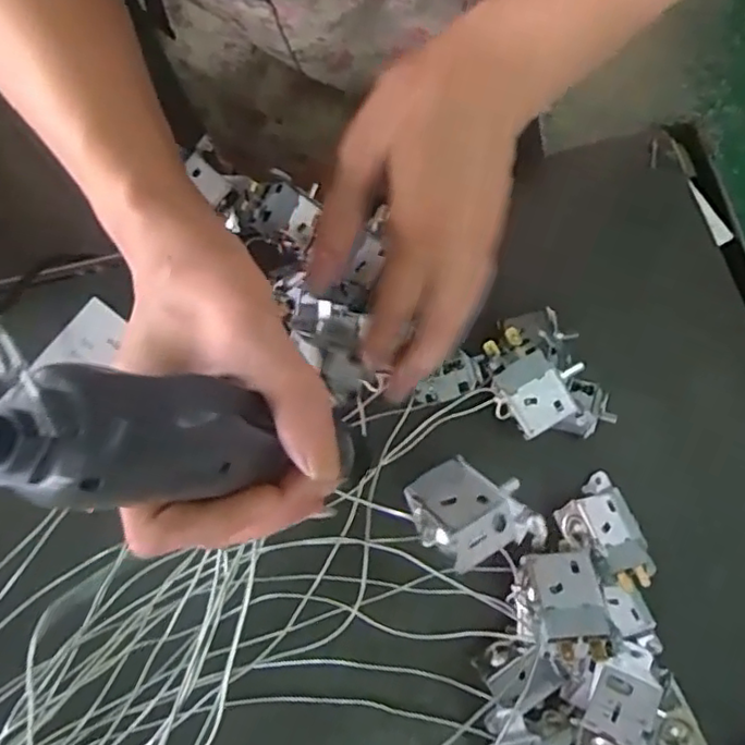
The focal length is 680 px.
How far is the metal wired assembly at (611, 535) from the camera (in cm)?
39.3
